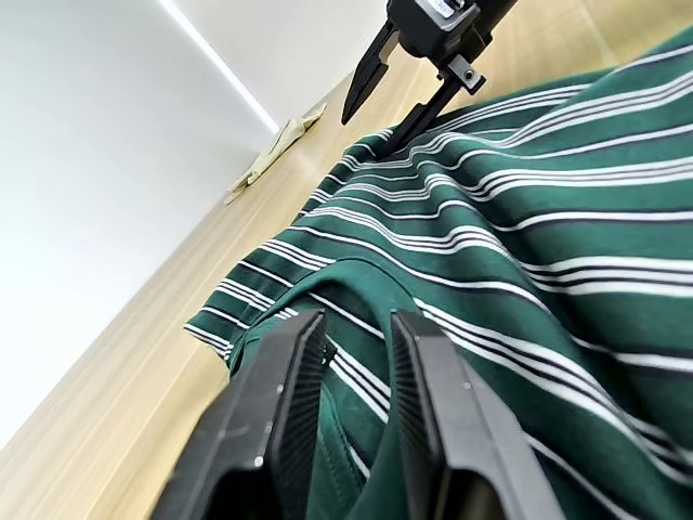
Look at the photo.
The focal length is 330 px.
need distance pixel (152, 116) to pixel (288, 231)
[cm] ~77.0 cm
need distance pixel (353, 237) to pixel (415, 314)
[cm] ~12.0 cm
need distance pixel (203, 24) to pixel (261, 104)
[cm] ~23.1 cm
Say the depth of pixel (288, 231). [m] Pixel (288, 231) sits about 0.219 m away.
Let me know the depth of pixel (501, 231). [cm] Estimated at 13.4 cm.
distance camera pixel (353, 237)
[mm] 193 mm or so.
